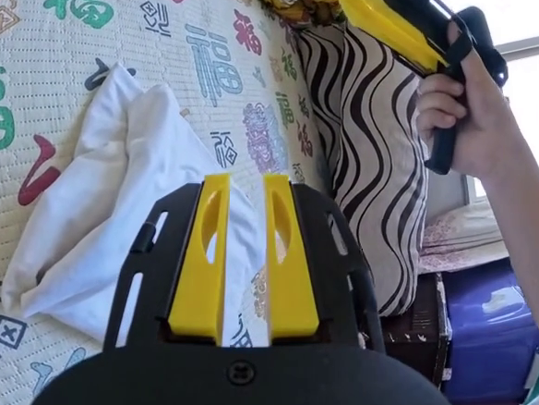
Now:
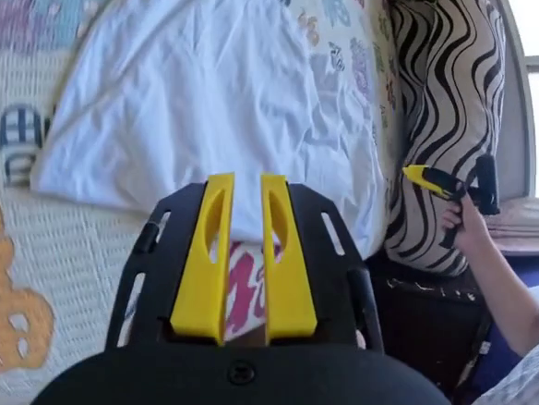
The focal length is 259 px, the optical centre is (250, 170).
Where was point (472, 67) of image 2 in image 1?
[391, 99]
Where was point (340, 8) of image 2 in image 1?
[225, 75]
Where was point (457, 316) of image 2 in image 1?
[412, 357]
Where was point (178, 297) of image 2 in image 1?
on the gripper
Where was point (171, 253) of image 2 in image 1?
on the gripper
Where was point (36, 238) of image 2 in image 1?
out of view
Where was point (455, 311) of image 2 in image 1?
[409, 352]
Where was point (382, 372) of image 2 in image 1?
on the gripper
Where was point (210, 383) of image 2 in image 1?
on the gripper
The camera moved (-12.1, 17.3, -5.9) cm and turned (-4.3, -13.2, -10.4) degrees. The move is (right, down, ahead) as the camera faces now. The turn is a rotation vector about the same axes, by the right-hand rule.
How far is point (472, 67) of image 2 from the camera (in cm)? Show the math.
In image 1: (391, 99)
Lens distortion: too large to triangulate
Depth by eye ≈ 63.9 cm
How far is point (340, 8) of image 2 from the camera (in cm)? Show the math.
In image 1: (225, 75)
Lens distortion: too large to triangulate
Depth by eye ≈ 56.5 cm
